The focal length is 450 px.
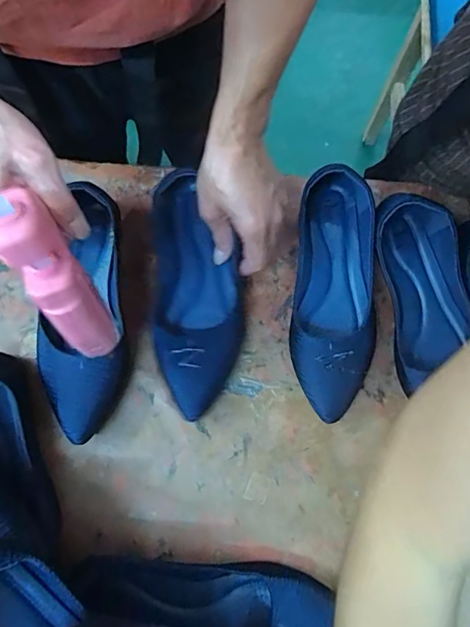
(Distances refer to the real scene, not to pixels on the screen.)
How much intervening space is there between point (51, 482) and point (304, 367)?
0.28 m

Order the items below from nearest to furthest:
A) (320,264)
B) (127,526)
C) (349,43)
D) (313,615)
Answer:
(313,615), (127,526), (320,264), (349,43)

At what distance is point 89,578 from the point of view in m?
0.42

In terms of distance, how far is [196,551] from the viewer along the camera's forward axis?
433 millimetres

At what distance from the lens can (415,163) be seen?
19.78 inches

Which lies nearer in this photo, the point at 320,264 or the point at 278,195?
the point at 278,195

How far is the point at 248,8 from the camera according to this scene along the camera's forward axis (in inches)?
13.37

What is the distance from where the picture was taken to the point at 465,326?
0.47m

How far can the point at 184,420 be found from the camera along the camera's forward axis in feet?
1.51

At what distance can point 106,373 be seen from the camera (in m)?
0.45

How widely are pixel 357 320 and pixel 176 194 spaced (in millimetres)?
246

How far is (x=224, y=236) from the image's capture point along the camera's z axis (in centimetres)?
46.4

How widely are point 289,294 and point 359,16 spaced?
5.109ft

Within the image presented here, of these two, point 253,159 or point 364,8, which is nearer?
point 253,159

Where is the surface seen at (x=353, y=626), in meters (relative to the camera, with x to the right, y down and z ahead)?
(0.054, 0.143, 0.205)

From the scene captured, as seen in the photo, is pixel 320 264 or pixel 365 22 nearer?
pixel 320 264

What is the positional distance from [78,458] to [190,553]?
14.5cm

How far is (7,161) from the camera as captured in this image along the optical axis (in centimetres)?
30.9

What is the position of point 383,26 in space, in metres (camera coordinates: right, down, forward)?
(0.528, -1.019, 1.596)

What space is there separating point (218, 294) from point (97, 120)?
0.990 feet

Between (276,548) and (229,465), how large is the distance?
88mm

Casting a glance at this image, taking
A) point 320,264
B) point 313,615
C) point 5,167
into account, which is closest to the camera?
point 5,167

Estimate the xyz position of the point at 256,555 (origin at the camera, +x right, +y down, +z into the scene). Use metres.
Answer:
(0.021, 0.233, 0.431)
